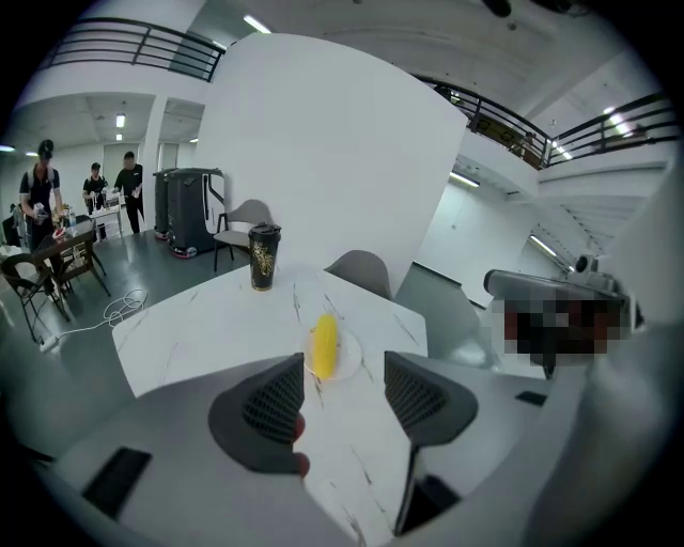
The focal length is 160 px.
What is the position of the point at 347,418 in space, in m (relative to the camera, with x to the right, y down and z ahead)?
(0.007, 0.260, 0.233)

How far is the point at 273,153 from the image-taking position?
143.1 centimetres

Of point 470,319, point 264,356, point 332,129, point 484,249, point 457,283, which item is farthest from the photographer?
point 457,283

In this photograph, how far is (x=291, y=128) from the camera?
4.176 ft

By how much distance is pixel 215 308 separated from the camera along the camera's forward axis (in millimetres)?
350

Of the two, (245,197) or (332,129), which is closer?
(332,129)

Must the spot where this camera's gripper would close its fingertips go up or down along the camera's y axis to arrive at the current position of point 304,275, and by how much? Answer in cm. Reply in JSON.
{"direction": "up", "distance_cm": 4.9}

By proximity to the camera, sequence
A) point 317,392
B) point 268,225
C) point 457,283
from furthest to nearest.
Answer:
point 457,283 > point 268,225 > point 317,392

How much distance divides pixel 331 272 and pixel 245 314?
590 millimetres

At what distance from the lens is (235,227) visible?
1.990 meters

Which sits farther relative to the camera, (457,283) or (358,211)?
(457,283)

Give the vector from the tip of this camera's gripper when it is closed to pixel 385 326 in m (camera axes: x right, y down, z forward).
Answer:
(0.124, 0.114, 0.383)

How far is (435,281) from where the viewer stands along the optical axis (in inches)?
130.11

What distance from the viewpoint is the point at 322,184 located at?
4.533 ft

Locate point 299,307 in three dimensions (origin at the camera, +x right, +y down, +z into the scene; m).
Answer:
(-0.130, 0.098, 0.460)

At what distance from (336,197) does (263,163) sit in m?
1.016

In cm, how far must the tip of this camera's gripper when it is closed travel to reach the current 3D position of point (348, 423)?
23.9

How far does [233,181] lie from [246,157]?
38.3 centimetres

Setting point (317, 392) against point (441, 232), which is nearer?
point (317, 392)

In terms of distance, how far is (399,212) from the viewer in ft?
4.072

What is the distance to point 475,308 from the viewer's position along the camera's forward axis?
126.39 inches

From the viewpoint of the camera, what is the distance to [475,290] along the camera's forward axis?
3.332 m

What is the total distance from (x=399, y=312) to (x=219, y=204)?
2.385 meters

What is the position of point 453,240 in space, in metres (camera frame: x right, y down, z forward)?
(2.496, -0.758, 3.227)

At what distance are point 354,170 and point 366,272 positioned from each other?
3.093 ft

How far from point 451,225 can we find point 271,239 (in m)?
3.915

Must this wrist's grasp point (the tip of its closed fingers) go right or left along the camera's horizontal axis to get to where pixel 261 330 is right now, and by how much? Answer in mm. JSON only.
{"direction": "left", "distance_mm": 204}
